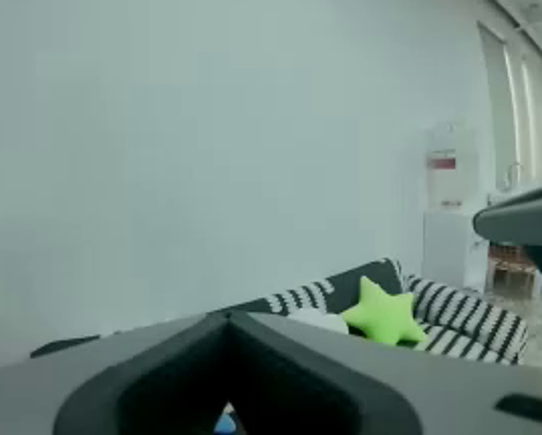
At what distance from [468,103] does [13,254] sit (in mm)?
2878

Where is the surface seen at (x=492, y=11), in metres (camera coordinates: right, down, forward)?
(2.665, -2.258, 2.694)

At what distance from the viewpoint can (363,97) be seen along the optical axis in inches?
55.76

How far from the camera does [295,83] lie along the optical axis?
118.3cm

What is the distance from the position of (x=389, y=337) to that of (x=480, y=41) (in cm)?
283.3

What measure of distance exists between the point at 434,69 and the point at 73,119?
2.114m

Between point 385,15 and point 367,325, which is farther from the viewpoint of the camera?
point 385,15

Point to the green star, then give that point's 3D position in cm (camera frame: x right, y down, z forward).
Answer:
(383, 313), at (46.5, 40.0, 124.6)

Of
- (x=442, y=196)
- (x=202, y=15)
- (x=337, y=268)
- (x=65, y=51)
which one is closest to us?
(x=65, y=51)

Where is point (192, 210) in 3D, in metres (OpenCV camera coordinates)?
(-0.260, -0.021, 0.997)

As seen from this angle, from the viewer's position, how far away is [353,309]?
4.222ft

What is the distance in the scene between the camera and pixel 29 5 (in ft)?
2.025

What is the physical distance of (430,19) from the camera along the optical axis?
1.796 m

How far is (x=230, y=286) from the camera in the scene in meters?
1.106

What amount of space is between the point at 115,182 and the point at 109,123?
18.2 cm

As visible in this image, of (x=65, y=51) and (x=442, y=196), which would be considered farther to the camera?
(x=442, y=196)

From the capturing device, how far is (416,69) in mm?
1683

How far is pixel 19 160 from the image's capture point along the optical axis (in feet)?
2.251
